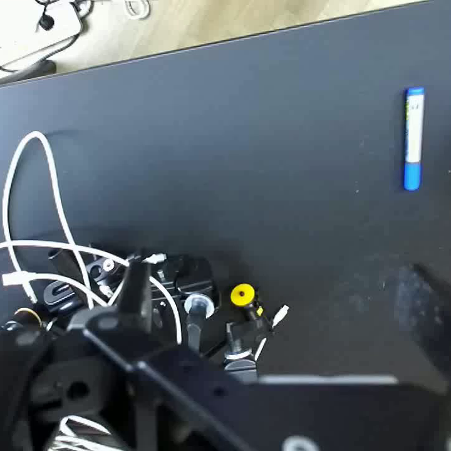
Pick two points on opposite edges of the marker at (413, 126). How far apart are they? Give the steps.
Actual size ≈ 13.3 cm
Edges: (412, 190), (415, 87)
Apparent size = √((415 − 412)² + (190 − 87)²) = 103 px
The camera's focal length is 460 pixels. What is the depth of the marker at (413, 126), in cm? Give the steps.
Depth = focal length × actual size ÷ apparent size = 460 × 13.3 ÷ 103 = 59.4 cm
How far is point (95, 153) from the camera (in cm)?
58.7
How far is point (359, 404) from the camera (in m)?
0.090
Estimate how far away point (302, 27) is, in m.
0.529
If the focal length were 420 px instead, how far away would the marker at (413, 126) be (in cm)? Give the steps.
Depth = focal length × actual size ÷ apparent size = 420 × 13.3 ÷ 103 = 54.2 cm
